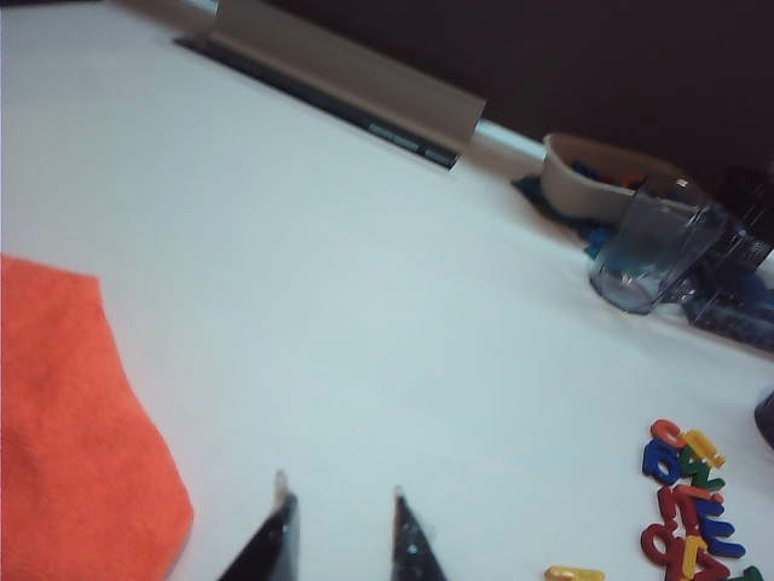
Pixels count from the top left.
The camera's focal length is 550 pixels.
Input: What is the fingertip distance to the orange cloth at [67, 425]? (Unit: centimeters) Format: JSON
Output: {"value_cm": 16.1}
